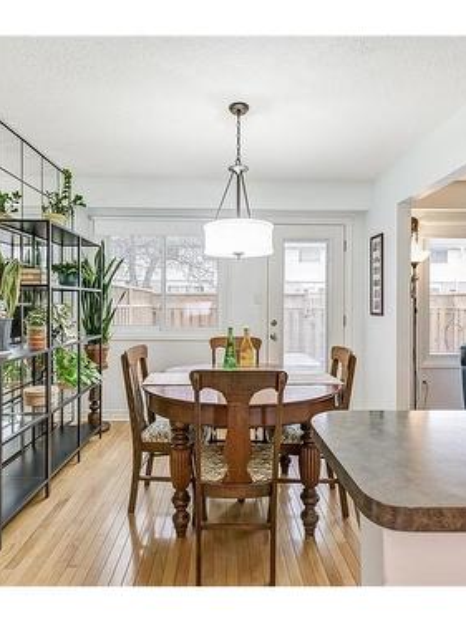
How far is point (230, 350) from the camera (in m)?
2.84
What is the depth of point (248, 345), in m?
2.90
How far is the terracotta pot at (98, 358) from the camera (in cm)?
406.6
